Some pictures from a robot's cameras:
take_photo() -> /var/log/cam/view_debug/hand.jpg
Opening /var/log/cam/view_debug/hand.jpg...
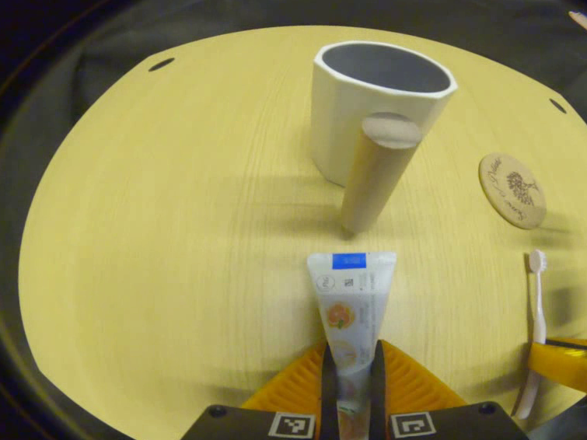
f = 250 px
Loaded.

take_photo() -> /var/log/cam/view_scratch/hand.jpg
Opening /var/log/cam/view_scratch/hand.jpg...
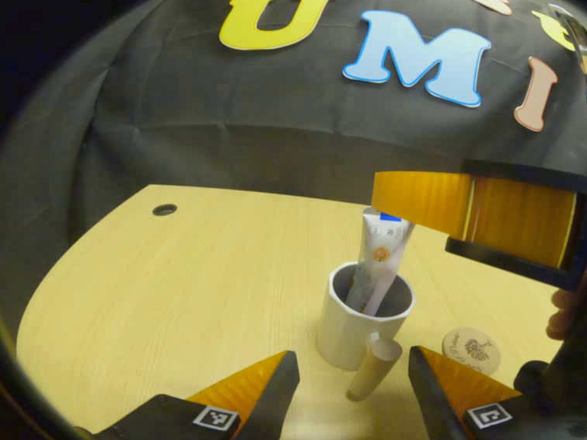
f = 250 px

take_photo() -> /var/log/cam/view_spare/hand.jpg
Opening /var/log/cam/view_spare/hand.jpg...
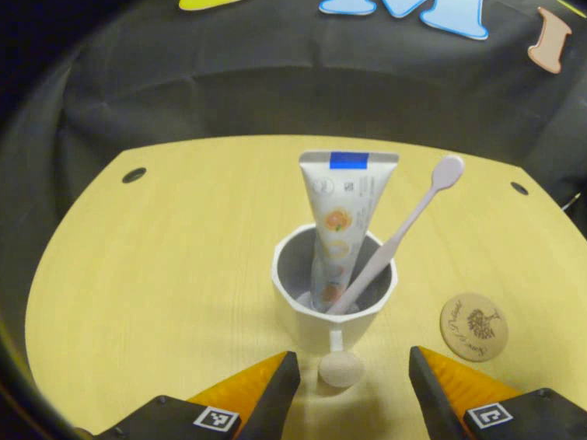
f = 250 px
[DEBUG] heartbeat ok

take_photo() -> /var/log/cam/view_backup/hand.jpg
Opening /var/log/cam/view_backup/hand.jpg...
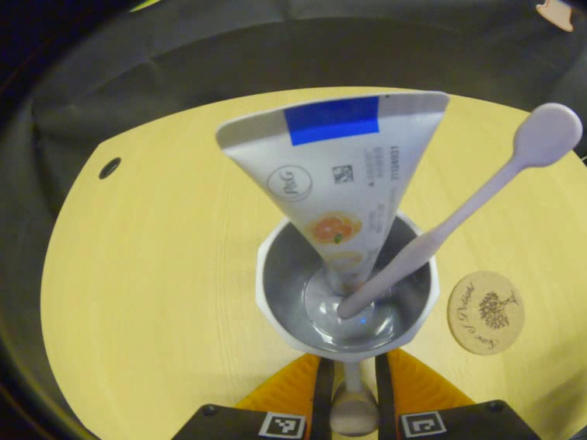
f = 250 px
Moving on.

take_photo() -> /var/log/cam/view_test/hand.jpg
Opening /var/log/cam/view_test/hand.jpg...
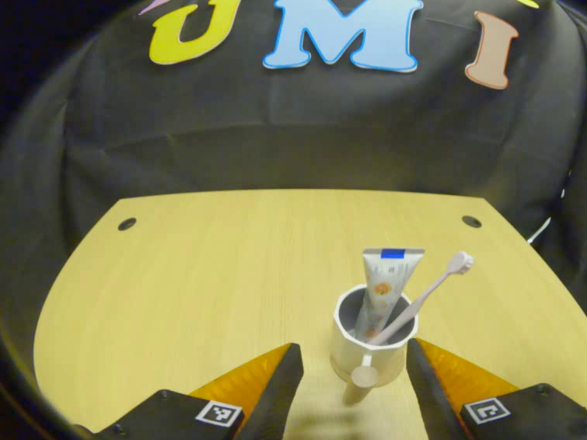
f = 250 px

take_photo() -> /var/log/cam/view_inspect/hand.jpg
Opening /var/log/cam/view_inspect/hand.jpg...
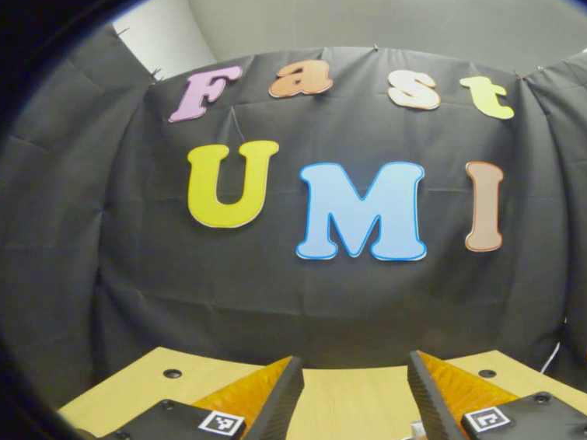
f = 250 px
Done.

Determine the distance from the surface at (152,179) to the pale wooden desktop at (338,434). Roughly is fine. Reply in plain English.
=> Roughly 96 cm in a straight line.
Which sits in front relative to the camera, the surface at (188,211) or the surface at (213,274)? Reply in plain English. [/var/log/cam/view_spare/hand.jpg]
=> The surface at (213,274) is closer.
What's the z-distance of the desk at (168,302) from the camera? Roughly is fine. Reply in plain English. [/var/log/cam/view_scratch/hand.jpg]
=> Depth: 29 cm.
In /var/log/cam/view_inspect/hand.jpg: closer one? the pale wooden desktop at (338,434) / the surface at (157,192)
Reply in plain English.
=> It's the pale wooden desktop at (338,434).
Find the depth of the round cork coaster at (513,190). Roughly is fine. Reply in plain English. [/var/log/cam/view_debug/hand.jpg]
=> It's roughly 18 cm from the lens.
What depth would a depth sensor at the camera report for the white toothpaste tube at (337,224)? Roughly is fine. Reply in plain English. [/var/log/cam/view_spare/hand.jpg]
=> Depth: 15 cm.
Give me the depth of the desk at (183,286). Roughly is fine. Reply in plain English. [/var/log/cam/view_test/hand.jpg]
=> 39 cm, roughly.
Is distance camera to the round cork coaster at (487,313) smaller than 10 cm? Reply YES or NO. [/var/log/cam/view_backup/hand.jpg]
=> NO
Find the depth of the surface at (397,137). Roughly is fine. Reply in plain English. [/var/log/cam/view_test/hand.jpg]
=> I'd say 56 cm.
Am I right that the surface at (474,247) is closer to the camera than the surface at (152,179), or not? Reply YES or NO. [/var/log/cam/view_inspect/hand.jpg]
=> YES
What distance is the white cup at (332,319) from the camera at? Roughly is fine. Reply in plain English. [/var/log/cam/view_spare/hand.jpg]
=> Looks like 14 cm.
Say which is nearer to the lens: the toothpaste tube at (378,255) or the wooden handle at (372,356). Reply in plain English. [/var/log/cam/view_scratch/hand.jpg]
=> Looks like the wooden handle.
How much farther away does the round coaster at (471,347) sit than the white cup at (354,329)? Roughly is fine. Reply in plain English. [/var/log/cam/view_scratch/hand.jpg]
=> Around 5 cm, I think.
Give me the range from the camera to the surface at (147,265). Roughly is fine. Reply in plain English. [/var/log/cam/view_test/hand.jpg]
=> The surface at (147,265) sits about 43 cm away.
